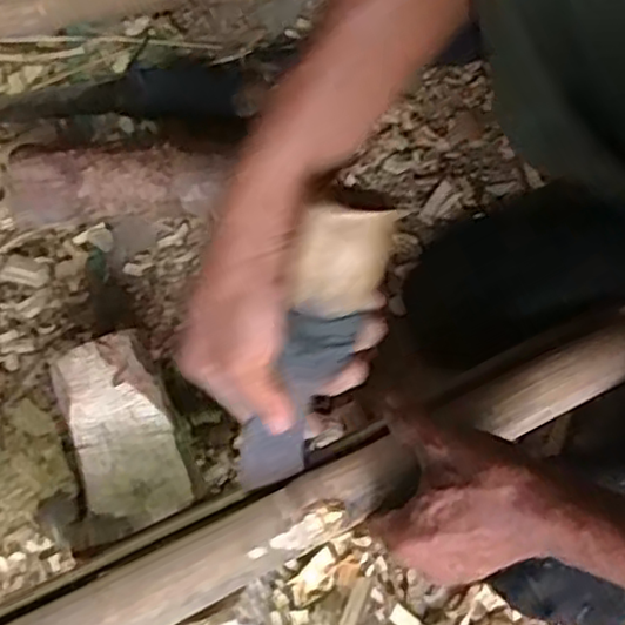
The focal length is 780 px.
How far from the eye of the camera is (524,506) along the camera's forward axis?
1.393ft

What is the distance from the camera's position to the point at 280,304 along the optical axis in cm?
39.9

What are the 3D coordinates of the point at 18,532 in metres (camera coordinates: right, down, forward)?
(-0.211, 0.155, 0.595)

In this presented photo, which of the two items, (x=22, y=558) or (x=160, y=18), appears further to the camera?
(x=160, y=18)

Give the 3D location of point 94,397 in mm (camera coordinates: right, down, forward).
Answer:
(-148, 56, 550)

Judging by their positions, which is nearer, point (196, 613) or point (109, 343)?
point (196, 613)

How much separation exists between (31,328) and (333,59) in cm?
38.4

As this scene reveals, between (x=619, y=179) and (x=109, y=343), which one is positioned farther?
(x=109, y=343)

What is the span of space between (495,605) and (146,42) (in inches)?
21.22

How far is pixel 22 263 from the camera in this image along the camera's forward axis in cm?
64.9

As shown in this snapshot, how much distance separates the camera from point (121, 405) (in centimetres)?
55.2

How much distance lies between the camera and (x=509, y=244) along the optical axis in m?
0.575

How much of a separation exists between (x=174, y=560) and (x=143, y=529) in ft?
0.118

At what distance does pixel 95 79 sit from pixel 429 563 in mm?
498

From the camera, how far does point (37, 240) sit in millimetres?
657

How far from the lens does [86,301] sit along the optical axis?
25.16 inches

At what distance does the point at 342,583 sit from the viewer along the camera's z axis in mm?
558

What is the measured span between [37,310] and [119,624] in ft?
0.882

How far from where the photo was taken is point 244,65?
68.5 cm

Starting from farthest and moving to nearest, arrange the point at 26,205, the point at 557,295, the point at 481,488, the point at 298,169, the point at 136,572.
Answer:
1. the point at 26,205
2. the point at 557,295
3. the point at 136,572
4. the point at 481,488
5. the point at 298,169

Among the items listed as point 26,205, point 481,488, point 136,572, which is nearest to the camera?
point 481,488

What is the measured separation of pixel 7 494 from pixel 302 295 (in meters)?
0.330

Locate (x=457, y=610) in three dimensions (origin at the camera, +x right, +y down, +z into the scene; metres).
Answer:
(0.097, 0.195, 0.542)
